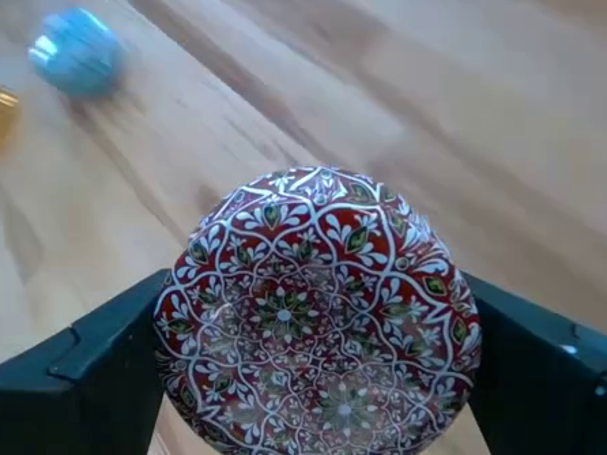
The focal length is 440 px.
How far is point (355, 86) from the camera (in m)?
0.25
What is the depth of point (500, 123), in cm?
21.2
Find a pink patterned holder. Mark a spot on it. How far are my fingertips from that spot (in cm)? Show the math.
Where the fingertips would meet: at (315, 287), depth ≈ 10.9 cm
Pink patterned holder: at (316, 318), depth ≈ 7.9 cm
Ahead = object depth − fingertip depth = 7.9 − 10.9 = -3.0 cm
Right of the fingertips ≈ -0.3 cm
Down from the fingertips ≈ 0.0 cm
Straight-line distance = √(ahead² + right² + down²) = √((-3.0)² + (-0.3)² + 0.0²) = 3.0 cm
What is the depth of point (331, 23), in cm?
27.1
